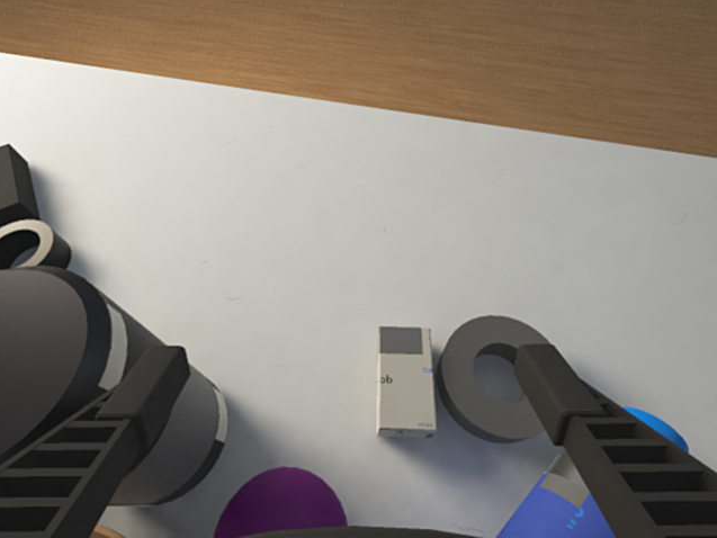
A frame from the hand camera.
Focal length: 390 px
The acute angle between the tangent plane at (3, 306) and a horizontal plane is 0 deg.
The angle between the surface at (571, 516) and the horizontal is 34 deg.
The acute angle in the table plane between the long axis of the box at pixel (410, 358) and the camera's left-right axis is 88 deg.
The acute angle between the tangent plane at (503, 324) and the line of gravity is 90 deg.
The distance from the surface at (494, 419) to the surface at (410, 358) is 5 cm.
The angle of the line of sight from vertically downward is 31 deg.
